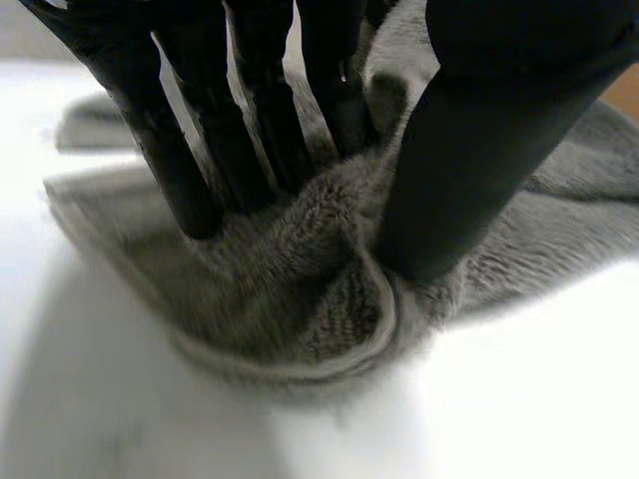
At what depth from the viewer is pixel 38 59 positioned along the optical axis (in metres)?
0.558

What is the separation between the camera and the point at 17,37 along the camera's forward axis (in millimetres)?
538
